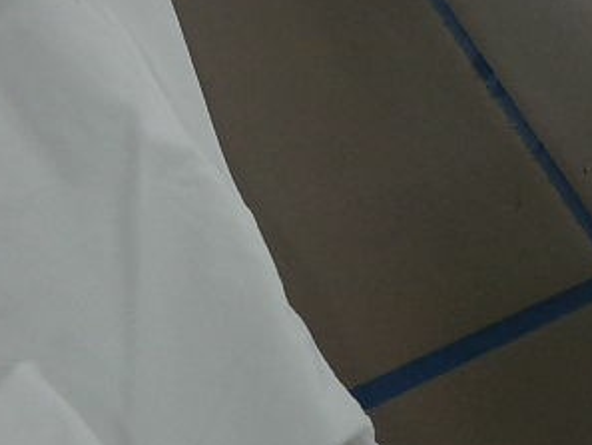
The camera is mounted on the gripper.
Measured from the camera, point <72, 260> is 34 cm away.
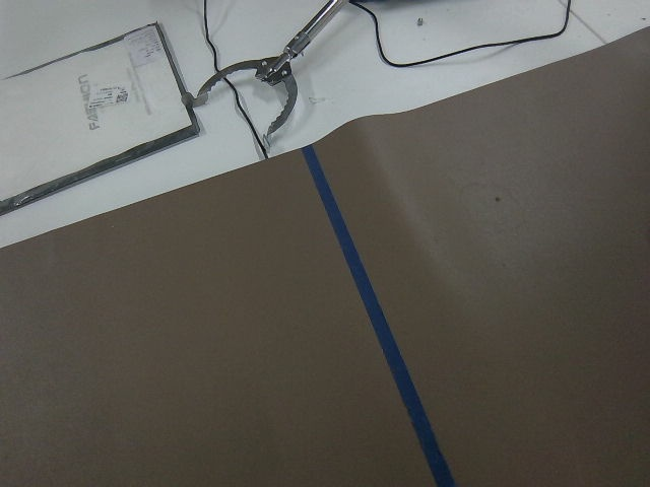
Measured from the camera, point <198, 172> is 56 cm away.
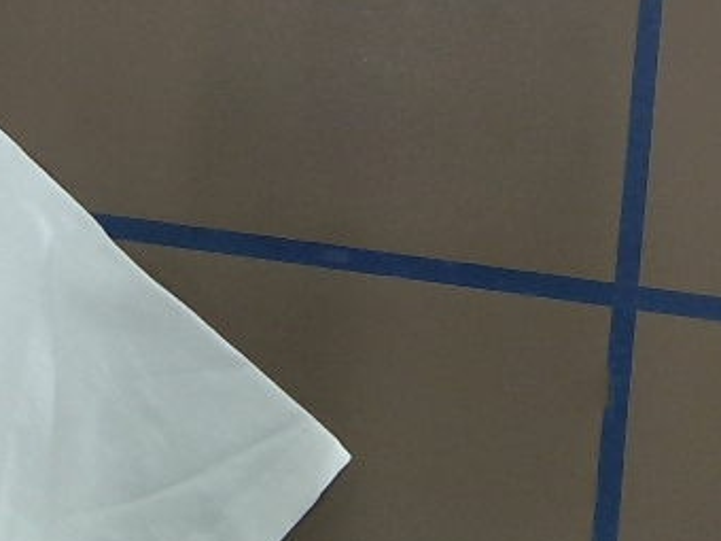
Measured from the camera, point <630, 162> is 41 cm away.
